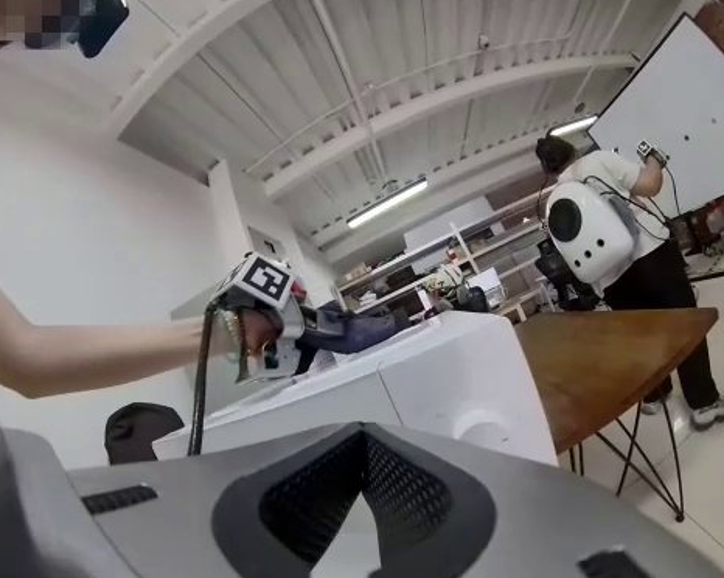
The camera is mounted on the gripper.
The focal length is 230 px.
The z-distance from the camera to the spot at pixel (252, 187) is 2.07 meters.
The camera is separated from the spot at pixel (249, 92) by 1.37 meters.
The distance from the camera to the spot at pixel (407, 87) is 1.86 meters.
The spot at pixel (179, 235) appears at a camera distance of 1.28 meters.
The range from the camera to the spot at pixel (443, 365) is 0.15 meters.
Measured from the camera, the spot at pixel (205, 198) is 1.68 meters away.
